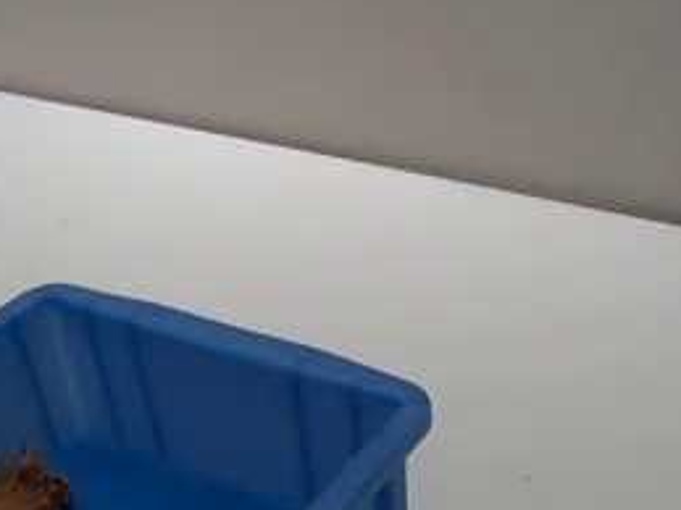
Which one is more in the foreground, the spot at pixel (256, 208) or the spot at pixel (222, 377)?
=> the spot at pixel (222, 377)
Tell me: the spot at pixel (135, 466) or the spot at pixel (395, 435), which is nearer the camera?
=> the spot at pixel (395, 435)
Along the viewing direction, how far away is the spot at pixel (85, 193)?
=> ~650mm
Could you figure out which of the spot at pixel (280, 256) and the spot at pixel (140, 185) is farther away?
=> the spot at pixel (140, 185)
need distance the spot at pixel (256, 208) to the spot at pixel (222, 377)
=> ~243mm
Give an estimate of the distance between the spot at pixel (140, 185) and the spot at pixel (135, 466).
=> ~270mm
